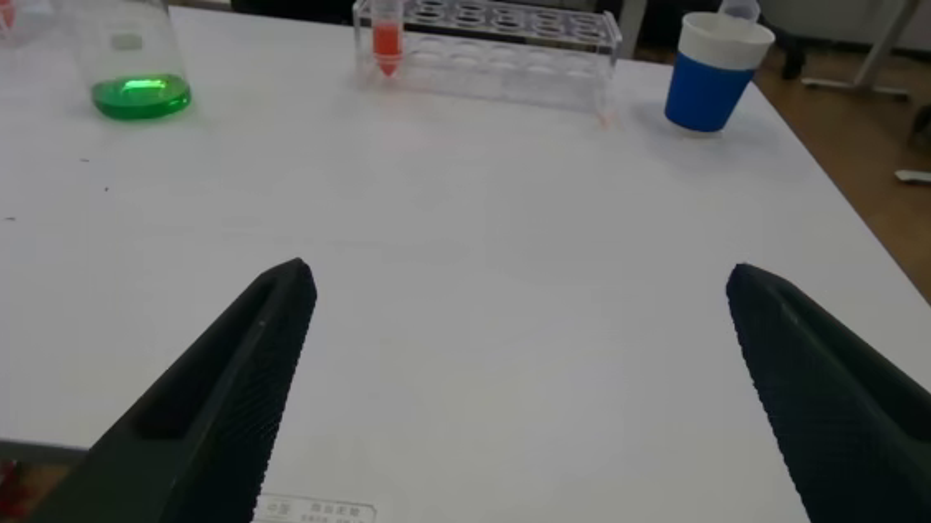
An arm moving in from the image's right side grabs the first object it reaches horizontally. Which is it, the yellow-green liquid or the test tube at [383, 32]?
the test tube
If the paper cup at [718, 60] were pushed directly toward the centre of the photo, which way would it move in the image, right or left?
left
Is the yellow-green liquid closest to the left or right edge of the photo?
left
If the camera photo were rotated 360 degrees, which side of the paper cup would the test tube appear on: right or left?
left
